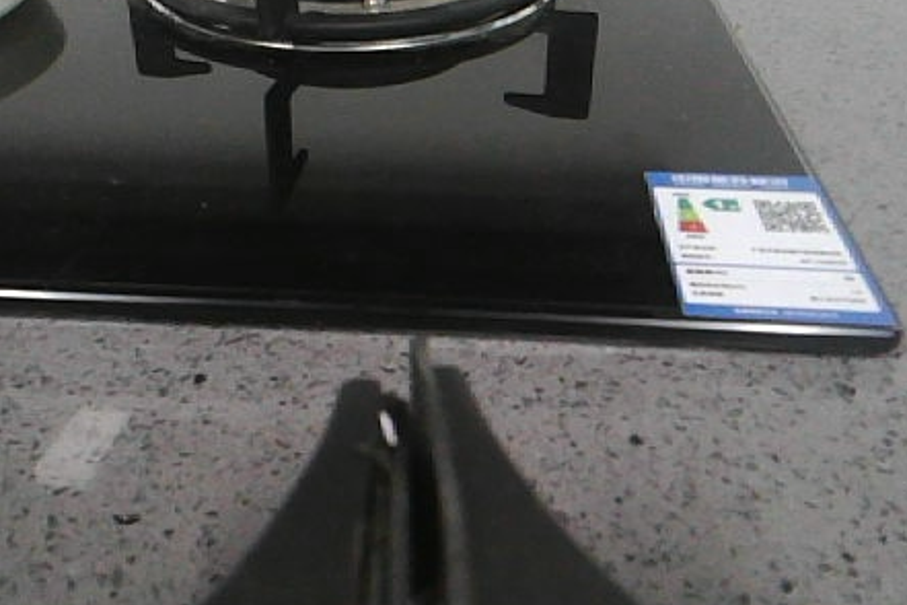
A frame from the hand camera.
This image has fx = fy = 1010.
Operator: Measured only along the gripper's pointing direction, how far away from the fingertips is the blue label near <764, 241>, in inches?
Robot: 5.3
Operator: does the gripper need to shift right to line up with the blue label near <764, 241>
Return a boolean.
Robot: true
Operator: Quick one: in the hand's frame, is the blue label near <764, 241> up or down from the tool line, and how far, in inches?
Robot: down 1.3
